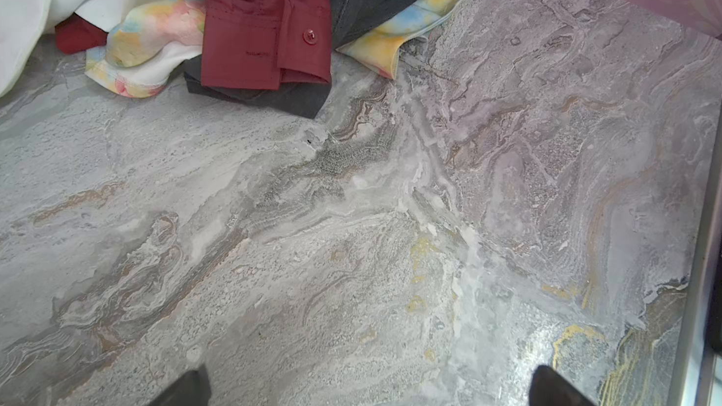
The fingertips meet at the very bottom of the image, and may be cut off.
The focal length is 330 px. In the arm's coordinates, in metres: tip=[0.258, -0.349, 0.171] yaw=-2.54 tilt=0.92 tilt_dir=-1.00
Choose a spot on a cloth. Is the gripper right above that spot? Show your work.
Cloth: pixel (374, 50)
Where the gripper would land: (355, 377)
Offset right in the picture ≈ 0.014 m
Offset up in the picture ≈ 0.264 m
Picture right, in the arm's axes = (cos(yaw), sin(yaw)) = (cos(-2.54), sin(-2.54)) = (-0.824, -0.566)
Picture up, in the arm's axes = (-sin(yaw), cos(yaw)) = (0.566, -0.824)
Move = offset right × picture right + offset up × picture up = 0.014 × (-0.824, -0.566) + 0.264 × (0.566, -0.824) = (0.138, -0.225) m
Goal = tip + move = (0.258, -0.349) + (0.138, -0.225) = (0.396, -0.574) m
Distance to move = √(0.138² + (-0.225)²) = 0.264 m
Lined up (within 0.02 m)? 0.264 ≥ 0.02, so no
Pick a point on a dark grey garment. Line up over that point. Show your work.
Dark grey garment: pixel (368, 5)
Where the gripper would land: (355, 377)
Offset right in the picture ≈ 0.006 m
Offset up in the picture ≈ 0.294 m
Picture right, in the arm's axes = (cos(yaw), sin(yaw)) = (cos(-2.54), sin(-2.54)) = (-0.824, -0.566)
Picture up, in the arm's axes = (-sin(yaw), cos(yaw)) = (0.566, -0.824)
Move = offset right × picture right + offset up × picture up = 0.006 × (-0.824, -0.566) + 0.294 × (0.566, -0.824) = (0.161, -0.246) m
Goal = tip + move = (0.258, -0.349) + (0.161, -0.246) = (0.419, -0.595) m
Distance to move = √(0.161² + (-0.246)²) = 0.294 m
Already lined up (within 0.02 m)? 0.294 ≥ 0.02, so no
